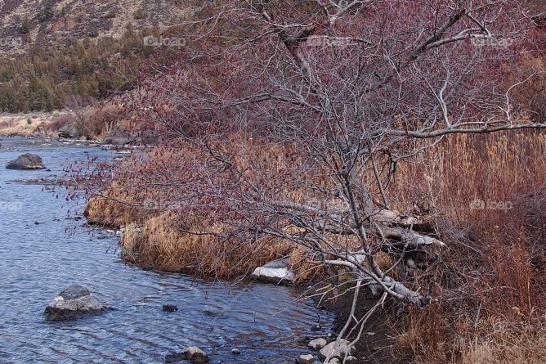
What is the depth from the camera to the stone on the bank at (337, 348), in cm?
639.1
